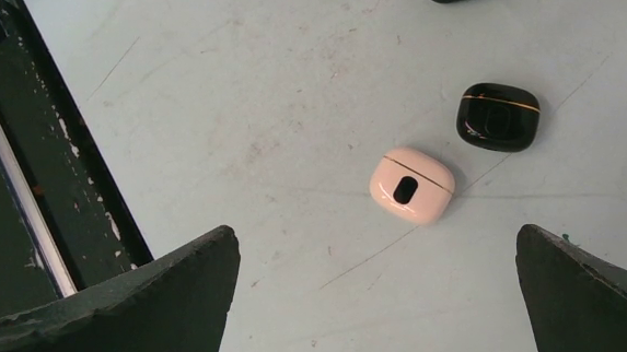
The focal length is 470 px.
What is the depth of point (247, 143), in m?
0.355
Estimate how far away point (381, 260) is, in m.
0.323
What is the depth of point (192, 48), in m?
0.380
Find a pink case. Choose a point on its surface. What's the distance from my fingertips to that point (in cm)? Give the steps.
Where the fingertips would meet: at (374, 234), depth ≈ 14.9 cm
Pink case: at (409, 182), depth ≈ 30.7 cm
Ahead = object depth − fingertip depth = 30.7 − 14.9 = 15.8 cm
Right of the fingertips ≈ 2.2 cm
Down from the fingertips ≈ -1.5 cm
Total distance = √(ahead² + right² + down²) = √(15.8² + 2.2² + (-1.5)²) = 16.0 cm
